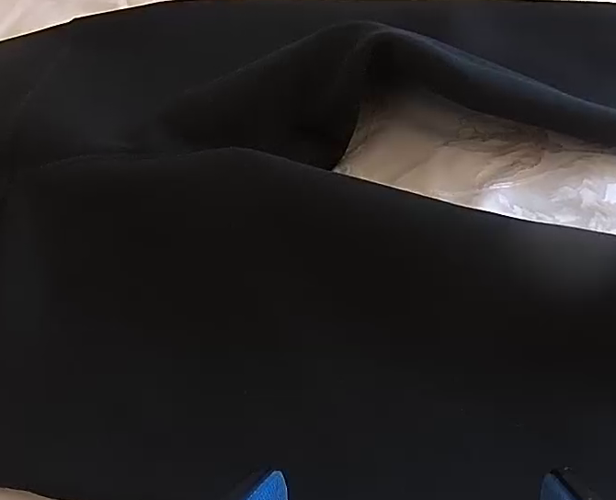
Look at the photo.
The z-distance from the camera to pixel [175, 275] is 27.3 cm.
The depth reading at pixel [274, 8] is 39.8 cm.
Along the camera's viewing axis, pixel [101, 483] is 21.9 cm out.
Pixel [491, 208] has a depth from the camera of 28.2 cm.
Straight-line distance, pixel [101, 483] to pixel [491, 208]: 18.9 cm.
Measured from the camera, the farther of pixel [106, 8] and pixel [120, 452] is pixel [106, 8].
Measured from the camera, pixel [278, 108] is 31.0 cm away.
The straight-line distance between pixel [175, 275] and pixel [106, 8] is 27.2 cm.
